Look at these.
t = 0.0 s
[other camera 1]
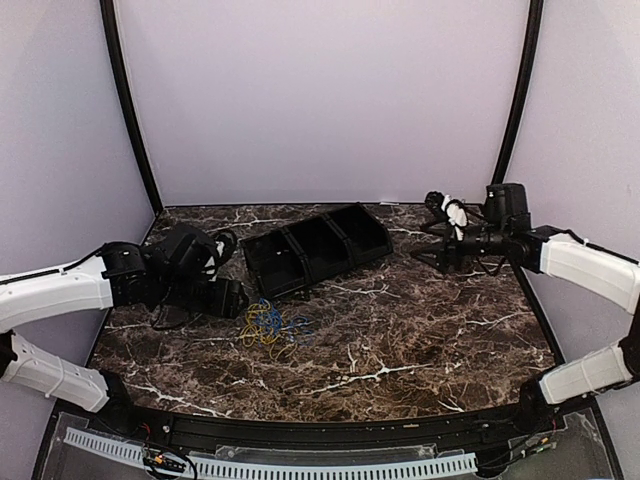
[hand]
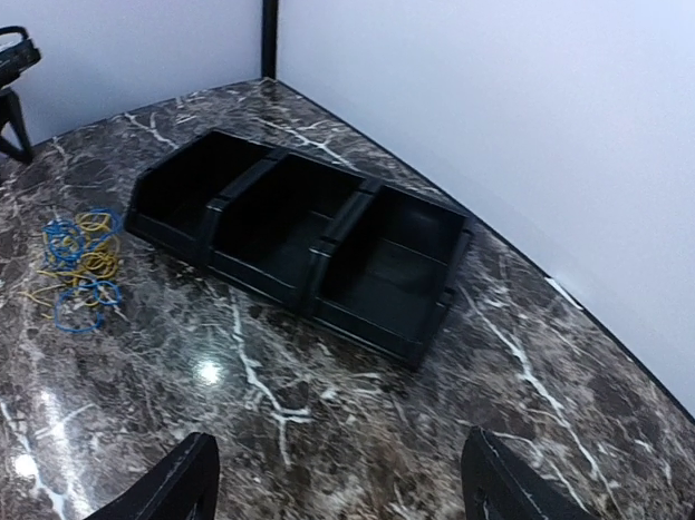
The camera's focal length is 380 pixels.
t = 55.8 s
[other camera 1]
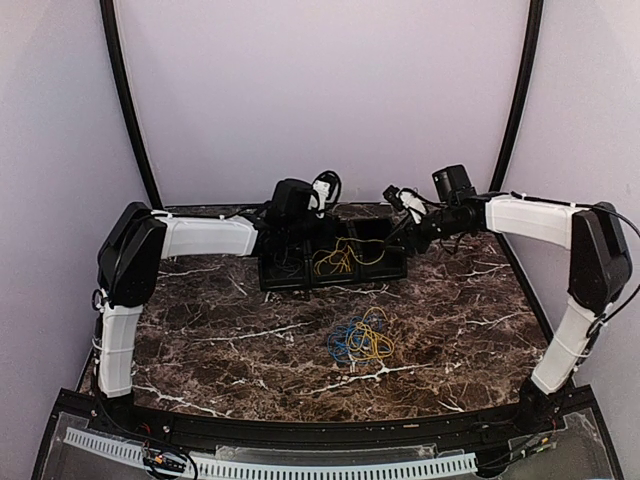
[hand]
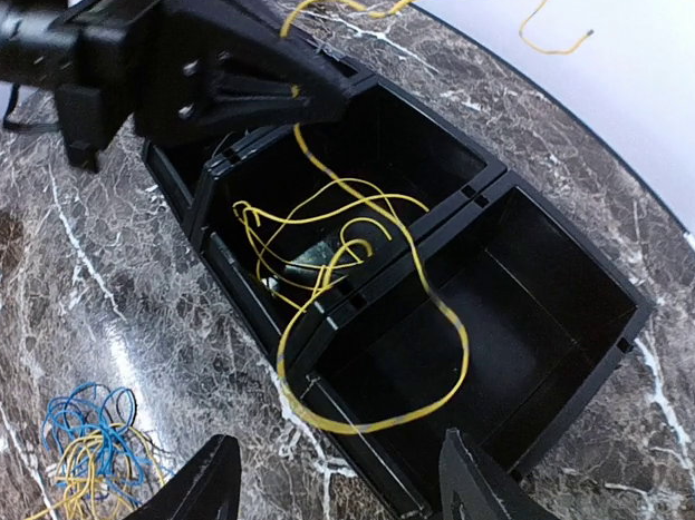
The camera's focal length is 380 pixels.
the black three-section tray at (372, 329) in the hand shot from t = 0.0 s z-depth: 33 centimeters
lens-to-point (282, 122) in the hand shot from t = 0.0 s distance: 67 centimeters
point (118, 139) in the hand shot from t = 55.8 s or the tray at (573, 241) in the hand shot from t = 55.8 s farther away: point (118, 139) in the hand shot from t = 55.8 s
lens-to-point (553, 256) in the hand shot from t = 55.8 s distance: 21 centimeters
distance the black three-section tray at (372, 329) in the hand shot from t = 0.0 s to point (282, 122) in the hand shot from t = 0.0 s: 48 centimeters
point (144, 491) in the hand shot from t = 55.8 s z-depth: 21 centimeters
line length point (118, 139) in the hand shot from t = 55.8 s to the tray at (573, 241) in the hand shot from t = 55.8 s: 44 centimeters
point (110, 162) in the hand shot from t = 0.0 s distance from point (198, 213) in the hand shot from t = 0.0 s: 23 centimeters
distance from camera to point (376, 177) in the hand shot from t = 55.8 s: 31 centimeters
